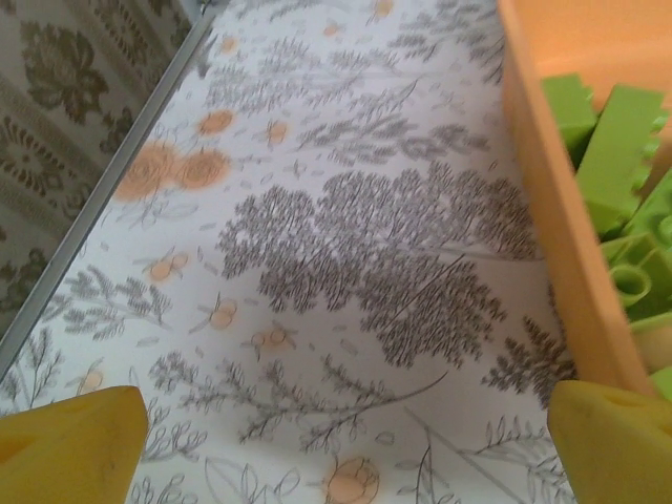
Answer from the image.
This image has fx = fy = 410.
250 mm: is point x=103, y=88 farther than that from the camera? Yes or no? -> Yes.
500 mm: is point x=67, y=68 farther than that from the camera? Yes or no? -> No.
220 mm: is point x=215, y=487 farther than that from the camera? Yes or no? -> No.
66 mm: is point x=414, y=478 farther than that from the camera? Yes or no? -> Yes.
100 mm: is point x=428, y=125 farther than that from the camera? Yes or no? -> Yes.
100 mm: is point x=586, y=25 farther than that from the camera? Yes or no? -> Yes.
